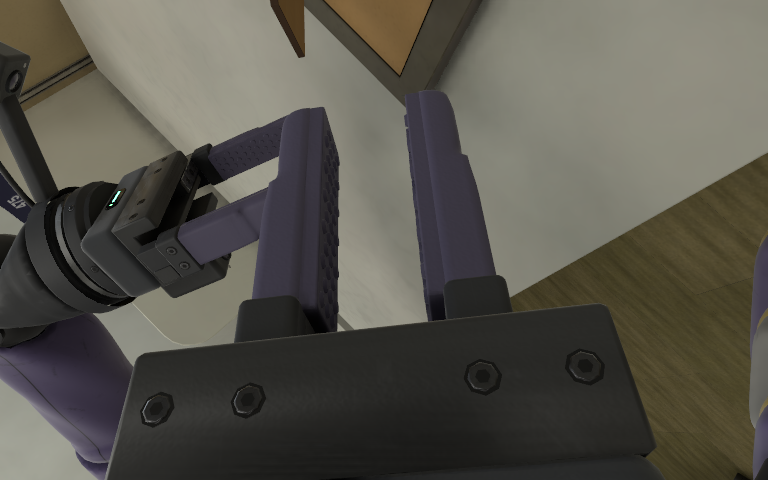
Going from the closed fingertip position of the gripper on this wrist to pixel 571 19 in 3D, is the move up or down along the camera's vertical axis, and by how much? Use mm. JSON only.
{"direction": "up", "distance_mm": 59}

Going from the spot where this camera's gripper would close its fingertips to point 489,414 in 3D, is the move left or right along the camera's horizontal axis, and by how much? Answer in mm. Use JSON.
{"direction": "right", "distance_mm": 17}

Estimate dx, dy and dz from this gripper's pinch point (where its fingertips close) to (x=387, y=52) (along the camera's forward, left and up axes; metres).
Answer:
(0.153, -0.006, 0.075)

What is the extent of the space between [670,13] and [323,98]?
0.876 feet

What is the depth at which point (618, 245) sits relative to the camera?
1.402m

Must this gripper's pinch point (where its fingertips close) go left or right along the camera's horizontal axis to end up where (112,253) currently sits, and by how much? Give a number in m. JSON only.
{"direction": "left", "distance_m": 0.124}

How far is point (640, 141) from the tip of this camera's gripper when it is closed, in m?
0.144

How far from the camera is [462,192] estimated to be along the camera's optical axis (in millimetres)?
98

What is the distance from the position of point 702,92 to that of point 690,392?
5.765 ft

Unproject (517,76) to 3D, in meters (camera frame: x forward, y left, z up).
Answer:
(0.241, -0.063, 0.078)

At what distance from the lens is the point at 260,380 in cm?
7.0

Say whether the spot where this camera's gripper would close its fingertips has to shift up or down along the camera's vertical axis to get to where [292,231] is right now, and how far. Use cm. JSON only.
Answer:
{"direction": "down", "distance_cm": 2.7}

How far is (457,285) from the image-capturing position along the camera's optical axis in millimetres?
85

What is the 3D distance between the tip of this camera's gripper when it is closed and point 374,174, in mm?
295

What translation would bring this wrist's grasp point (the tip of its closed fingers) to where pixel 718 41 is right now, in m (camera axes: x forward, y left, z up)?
(0.042, -0.115, 0.037)

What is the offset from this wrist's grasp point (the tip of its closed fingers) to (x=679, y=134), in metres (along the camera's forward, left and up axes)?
(0.074, -0.121, 0.013)

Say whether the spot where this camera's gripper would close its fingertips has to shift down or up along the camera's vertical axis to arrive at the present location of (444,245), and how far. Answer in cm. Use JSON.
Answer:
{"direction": "down", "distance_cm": 3.0}

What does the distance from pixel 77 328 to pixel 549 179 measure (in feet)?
0.971

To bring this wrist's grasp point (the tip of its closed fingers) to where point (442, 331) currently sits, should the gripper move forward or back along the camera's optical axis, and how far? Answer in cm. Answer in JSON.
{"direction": "back", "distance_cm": 5.7}

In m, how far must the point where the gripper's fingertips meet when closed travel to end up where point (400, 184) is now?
0.273
